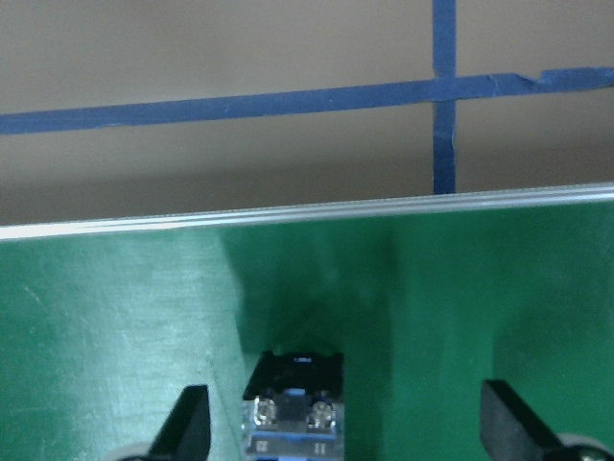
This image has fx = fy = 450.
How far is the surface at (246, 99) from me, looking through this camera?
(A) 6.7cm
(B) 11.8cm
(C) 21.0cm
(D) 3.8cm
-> C
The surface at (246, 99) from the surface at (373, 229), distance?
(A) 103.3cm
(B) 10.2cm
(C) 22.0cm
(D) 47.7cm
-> B
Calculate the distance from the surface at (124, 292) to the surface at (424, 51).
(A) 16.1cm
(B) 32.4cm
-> A
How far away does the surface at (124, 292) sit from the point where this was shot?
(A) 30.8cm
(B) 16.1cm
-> B
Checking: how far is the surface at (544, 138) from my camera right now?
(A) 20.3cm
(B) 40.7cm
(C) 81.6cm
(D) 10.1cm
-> A
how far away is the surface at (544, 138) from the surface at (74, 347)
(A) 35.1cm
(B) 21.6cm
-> B
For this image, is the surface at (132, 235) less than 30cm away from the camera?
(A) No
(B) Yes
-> B
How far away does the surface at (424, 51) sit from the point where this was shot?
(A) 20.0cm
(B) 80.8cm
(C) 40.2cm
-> A
